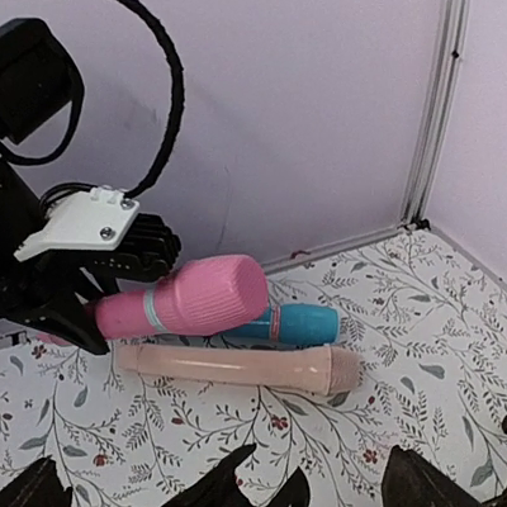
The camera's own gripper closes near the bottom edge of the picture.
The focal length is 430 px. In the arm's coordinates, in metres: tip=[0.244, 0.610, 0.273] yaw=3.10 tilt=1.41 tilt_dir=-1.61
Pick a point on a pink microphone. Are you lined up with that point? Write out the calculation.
Pink microphone: at (193, 299)
Spot straight below the gripper: below the picture
Gap right in the picture ≈ -0.016 m
Gap up in the picture ≈ 0.136 m
Picture right, in the arm's axes = (cos(yaw), sin(yaw)) = (cos(3.10), sin(3.10)) = (-0.999, 0.042)
Picture up, in the arm's axes = (-sin(yaw), cos(yaw)) = (-0.042, -0.999)
Move = gap right * picture right + gap up * picture up = -0.016 * (-0.999, 0.042) + 0.136 * (-0.042, -0.999) = (0.010, -0.137) m
Goal = tip + move = (0.244, 0.610) + (0.010, -0.137) = (0.254, 0.473) m
Length of the move = sqrt(0.010^2 + (-0.137)^2) = 0.137 m
Lined up (within 0.02 m)? 0.137 >= 0.02, so no
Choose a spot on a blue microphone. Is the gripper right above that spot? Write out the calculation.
Blue microphone: at (302, 325)
Spot straight below the gripper: below the picture
Gap right in the picture ≈ 0.082 m
Gap up in the picture ≈ 0.269 m
Picture right, in the arm's axes = (cos(yaw), sin(yaw)) = (cos(3.10), sin(3.10)) = (-0.999, 0.042)
Picture up, in the arm's axes = (-sin(yaw), cos(yaw)) = (-0.042, -0.999)
Move = gap right * picture right + gap up * picture up = 0.082 * (-0.999, 0.042) + 0.269 * (-0.042, -0.999) = (-0.093, -0.265) m
Goal = tip + move = (0.244, 0.610) + (-0.093, -0.265) = (0.151, 0.345) m
Length of the move = sqrt((-0.093)^2 + (-0.265)^2) = 0.281 m
Lined up (within 0.02 m)? 0.281 >= 0.02, so no
